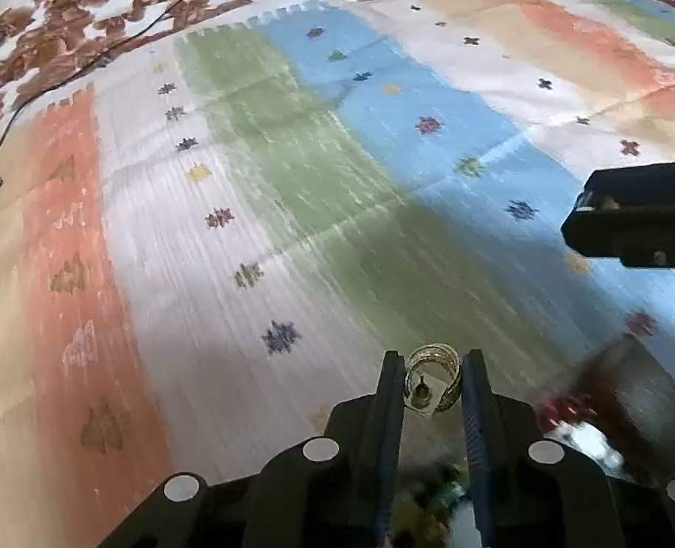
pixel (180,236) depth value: 326 millimeters
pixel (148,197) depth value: 354 millimeters
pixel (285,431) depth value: 233 millimeters
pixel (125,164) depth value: 385 millimeters
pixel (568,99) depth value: 376 millimeters
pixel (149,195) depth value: 355 millimeters
